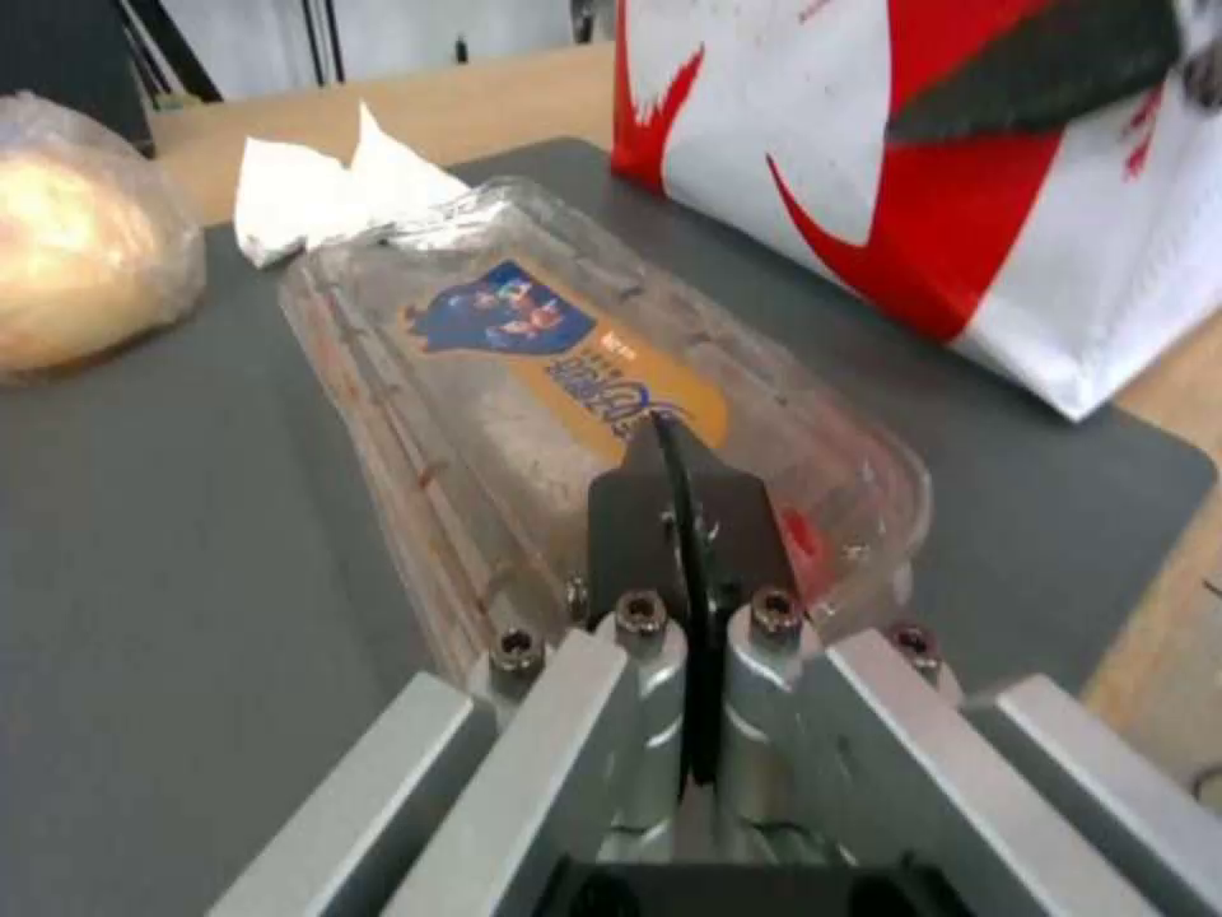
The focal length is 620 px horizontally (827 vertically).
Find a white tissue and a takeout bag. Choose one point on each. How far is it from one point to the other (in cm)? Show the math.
White tissue: at (299, 199), depth ≈ 30.1 cm
Takeout bag: at (1054, 256), depth ≈ 20.0 cm
Difference in the image plane ≈ 30.1 cm
Depth difference = 30.1 - 20.0 = 10.1 cm
Straight-line distance = sqrt(difference in the image plane^2 + depth difference^2) = sqrt(30.1^2 + 10.1^2) = 31.7 cm
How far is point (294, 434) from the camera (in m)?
0.212
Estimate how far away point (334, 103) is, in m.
0.541
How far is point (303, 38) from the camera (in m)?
2.614
